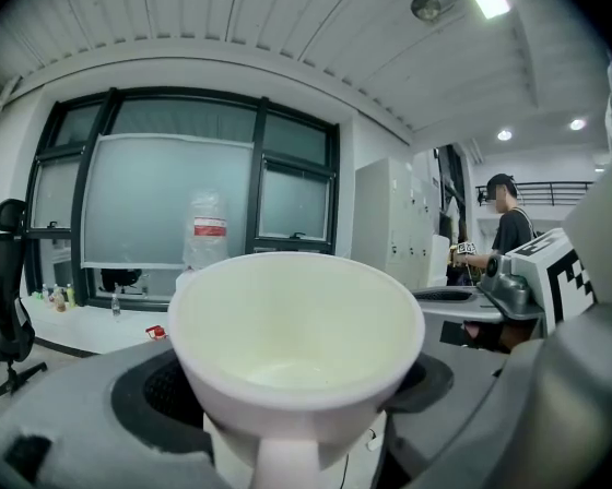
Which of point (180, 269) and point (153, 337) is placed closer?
point (153, 337)

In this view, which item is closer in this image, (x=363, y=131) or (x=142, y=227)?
(x=142, y=227)

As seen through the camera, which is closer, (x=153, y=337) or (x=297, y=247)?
(x=153, y=337)

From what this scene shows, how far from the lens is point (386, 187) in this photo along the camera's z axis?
49.37 inches

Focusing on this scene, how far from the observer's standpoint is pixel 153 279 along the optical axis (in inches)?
42.75

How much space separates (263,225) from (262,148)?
725 mm

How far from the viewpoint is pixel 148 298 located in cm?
105.8

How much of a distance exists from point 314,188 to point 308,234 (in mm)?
506

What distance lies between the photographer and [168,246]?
1.110 m

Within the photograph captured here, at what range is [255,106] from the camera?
1.400 metres

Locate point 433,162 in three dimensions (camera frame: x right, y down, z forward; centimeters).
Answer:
(239.9, -155.9, 256.8)

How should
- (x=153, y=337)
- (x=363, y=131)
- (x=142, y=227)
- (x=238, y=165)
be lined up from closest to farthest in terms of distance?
(x=153, y=337), (x=142, y=227), (x=238, y=165), (x=363, y=131)

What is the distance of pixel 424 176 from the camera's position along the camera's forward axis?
2338 millimetres

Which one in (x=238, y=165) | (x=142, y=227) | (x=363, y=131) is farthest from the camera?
(x=363, y=131)

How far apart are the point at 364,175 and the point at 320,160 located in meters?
0.655

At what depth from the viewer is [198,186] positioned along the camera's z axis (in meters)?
1.212

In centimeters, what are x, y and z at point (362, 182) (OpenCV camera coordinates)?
(53.0, -58.0, 148.5)

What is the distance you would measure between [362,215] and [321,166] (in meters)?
0.695

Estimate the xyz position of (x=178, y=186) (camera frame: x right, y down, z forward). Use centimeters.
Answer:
(-105.8, -51.2, 112.8)

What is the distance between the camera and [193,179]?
1.189m

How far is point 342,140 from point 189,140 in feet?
5.193

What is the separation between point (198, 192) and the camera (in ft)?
2.435

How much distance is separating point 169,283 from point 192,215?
0.884 meters
